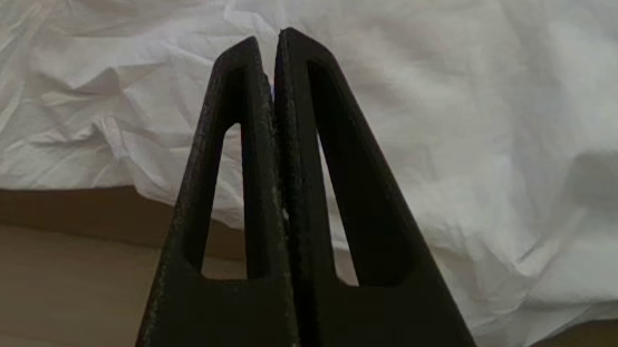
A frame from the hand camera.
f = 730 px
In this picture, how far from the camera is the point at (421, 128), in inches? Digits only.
14.1

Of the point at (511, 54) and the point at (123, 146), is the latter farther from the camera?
yes

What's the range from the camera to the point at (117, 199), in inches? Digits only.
30.6

